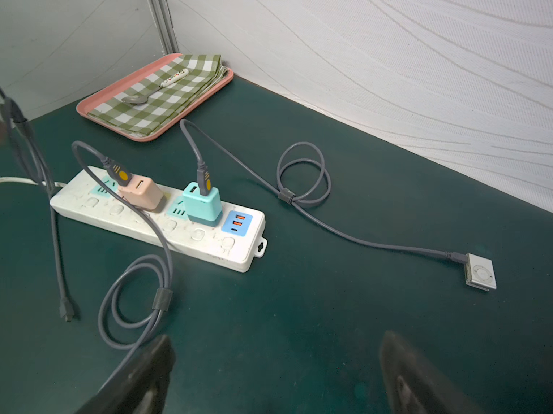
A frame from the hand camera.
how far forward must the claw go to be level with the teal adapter 21cm
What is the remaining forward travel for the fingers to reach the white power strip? 20cm
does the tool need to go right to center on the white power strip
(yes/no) No
